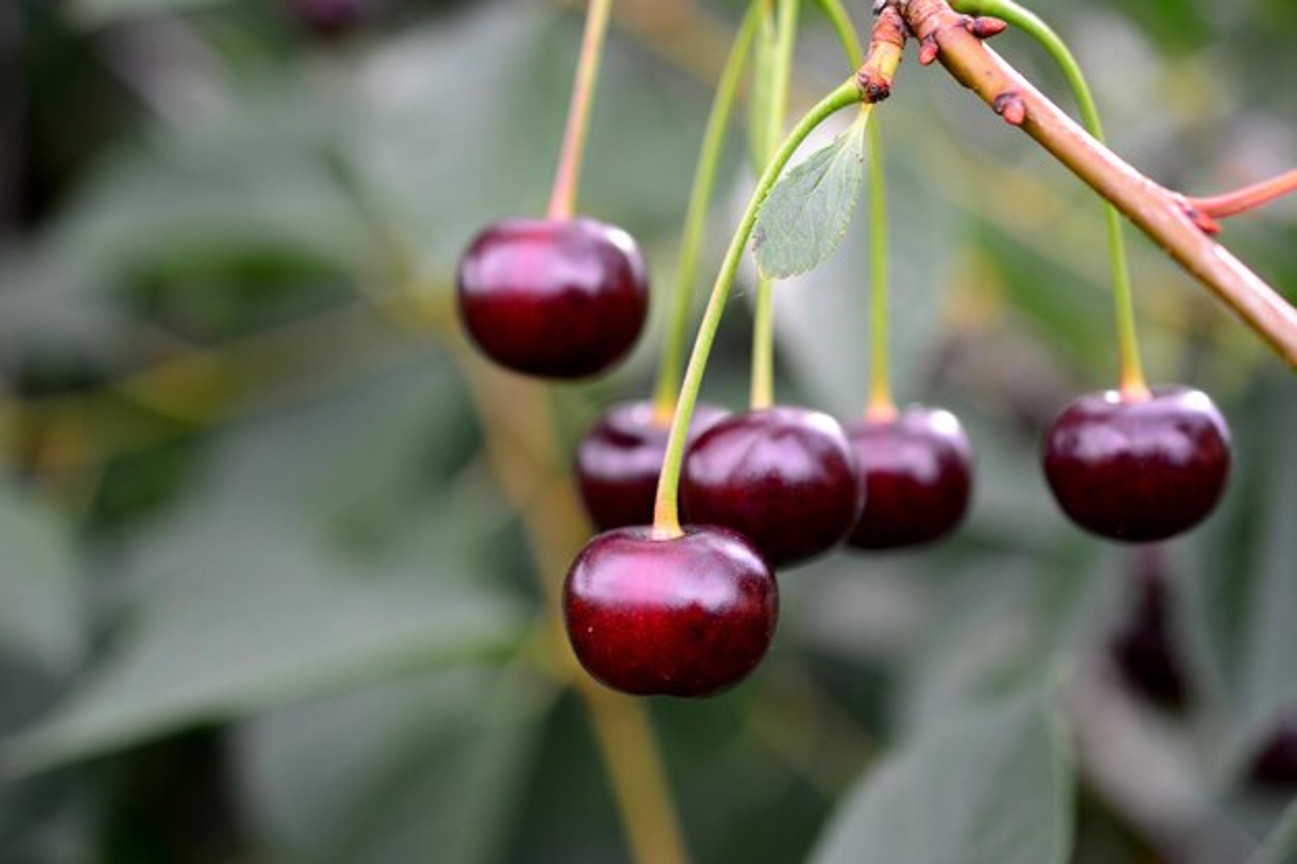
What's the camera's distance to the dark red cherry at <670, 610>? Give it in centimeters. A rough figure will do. 25
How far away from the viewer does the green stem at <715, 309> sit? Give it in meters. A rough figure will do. 0.25
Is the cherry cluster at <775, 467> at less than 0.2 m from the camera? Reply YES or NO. NO
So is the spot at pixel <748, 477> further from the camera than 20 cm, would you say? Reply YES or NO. YES
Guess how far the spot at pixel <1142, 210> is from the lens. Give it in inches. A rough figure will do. 9
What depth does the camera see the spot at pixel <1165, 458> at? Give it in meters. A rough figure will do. 0.27
